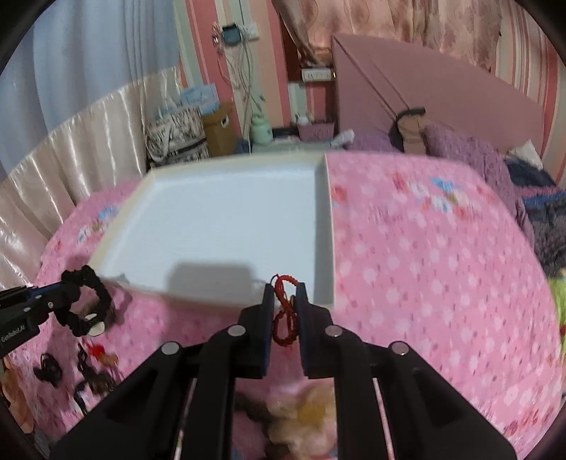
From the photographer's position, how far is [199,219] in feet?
0.969

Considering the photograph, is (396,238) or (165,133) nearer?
(396,238)

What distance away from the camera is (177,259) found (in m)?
0.251

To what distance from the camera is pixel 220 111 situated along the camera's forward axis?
0.883m

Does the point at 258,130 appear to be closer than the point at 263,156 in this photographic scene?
No

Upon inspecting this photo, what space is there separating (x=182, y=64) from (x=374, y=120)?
1046 millimetres

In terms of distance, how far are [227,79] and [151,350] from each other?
3.891 feet

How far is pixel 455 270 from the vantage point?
7.34 inches

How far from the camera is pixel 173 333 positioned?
19.0cm

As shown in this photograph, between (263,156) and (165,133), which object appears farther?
(165,133)

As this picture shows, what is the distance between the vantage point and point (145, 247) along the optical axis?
0.271m

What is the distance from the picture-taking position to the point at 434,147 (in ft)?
2.250

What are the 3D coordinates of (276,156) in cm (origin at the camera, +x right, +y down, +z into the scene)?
(-1.1, -12.0, 32.7)

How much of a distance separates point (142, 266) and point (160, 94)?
40.87 inches

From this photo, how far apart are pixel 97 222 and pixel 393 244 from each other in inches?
19.80

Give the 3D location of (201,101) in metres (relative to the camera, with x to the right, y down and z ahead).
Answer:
(-0.416, -0.667, 0.903)

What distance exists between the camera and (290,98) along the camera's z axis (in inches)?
39.01

